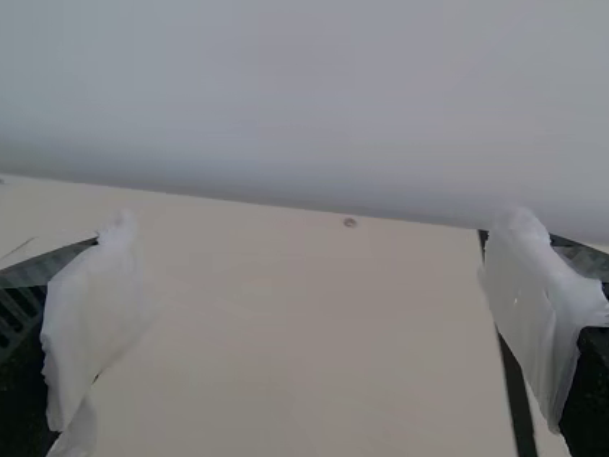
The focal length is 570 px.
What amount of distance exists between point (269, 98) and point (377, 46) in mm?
142

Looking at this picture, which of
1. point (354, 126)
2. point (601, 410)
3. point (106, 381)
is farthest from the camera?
point (354, 126)

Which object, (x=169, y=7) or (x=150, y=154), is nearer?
(x=169, y=7)

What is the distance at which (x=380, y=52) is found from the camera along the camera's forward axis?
0.64m

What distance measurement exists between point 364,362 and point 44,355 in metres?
0.46

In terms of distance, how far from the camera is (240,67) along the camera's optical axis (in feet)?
2.20

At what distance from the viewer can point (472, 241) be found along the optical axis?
0.68 m

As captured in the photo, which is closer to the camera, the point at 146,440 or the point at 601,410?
the point at 601,410

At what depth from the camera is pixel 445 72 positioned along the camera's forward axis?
641mm

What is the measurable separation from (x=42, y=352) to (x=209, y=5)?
1.993 feet

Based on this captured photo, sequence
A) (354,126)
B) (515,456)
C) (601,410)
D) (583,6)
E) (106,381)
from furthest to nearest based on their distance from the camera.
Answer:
(354,126) > (583,6) > (106,381) > (515,456) > (601,410)

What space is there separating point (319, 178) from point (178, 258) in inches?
8.54

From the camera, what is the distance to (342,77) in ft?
2.17

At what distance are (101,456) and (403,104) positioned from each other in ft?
1.58

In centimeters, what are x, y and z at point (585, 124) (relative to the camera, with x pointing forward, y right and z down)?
(65.3, 33.4, -12.4)

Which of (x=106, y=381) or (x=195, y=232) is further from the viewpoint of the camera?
(x=195, y=232)

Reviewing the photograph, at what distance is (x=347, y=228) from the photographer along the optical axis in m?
0.68

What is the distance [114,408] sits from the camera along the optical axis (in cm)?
47.7

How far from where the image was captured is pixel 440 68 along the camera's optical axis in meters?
0.64

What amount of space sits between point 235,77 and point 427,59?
0.22m

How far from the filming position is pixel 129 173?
77.3 centimetres

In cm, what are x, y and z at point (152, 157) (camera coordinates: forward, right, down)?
(75.5, -19.5, -9.1)

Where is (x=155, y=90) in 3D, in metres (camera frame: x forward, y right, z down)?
(0.700, -0.177, -0.165)
